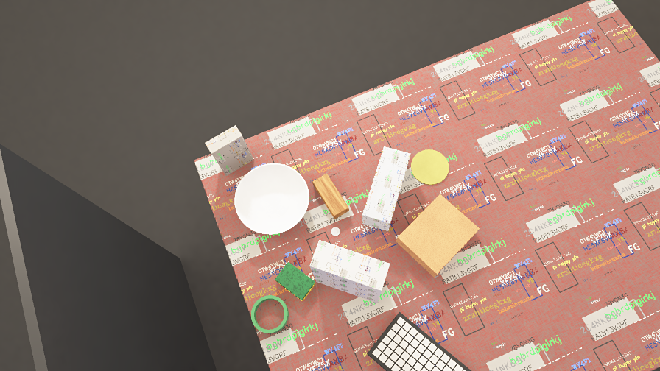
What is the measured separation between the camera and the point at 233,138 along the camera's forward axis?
1.286 m

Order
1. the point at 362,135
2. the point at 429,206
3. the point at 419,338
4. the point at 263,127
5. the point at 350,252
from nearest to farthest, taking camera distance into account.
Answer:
the point at 350,252
the point at 419,338
the point at 429,206
the point at 362,135
the point at 263,127

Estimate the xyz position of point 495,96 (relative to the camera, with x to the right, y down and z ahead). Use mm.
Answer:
(478, -259, 1469)

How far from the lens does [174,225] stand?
222.0cm

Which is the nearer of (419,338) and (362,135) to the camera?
(419,338)

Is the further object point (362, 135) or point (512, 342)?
point (362, 135)

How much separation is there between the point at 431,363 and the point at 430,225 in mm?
333

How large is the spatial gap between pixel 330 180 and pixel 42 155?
5.495ft

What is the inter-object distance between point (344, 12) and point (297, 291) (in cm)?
172.2

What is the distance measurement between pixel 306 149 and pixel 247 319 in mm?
943

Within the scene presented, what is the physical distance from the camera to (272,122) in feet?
7.774

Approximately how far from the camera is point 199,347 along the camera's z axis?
6.269 feet

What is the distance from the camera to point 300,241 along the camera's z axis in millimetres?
1349

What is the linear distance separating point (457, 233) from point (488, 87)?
1.544 feet

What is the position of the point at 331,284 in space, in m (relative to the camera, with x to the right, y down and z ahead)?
(0.005, 0.245, 1.257)

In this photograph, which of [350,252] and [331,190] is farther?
[331,190]

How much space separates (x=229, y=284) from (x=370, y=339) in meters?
1.009

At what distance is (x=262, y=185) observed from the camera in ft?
4.579

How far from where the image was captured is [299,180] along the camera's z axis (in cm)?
136.6

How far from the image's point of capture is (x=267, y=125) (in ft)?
7.761

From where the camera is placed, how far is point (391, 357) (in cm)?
122.3

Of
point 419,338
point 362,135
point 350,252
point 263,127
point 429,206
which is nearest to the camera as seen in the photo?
point 350,252

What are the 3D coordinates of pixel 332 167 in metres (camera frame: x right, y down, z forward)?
(0.007, -0.050, 1.416)
